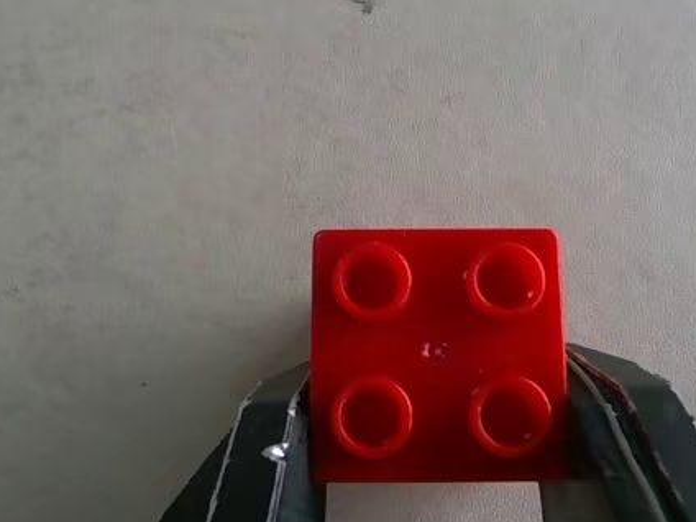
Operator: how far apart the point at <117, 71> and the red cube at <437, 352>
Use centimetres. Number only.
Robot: 8.6
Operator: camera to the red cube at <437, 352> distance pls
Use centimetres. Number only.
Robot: 7.8
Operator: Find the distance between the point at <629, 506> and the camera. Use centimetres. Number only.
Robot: 5.8
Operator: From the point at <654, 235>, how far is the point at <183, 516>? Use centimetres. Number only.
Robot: 8.9
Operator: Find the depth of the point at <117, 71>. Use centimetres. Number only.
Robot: 12.5
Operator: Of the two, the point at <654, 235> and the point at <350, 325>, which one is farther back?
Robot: point at <654, 235>
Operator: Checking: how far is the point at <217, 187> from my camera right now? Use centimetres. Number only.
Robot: 11.7
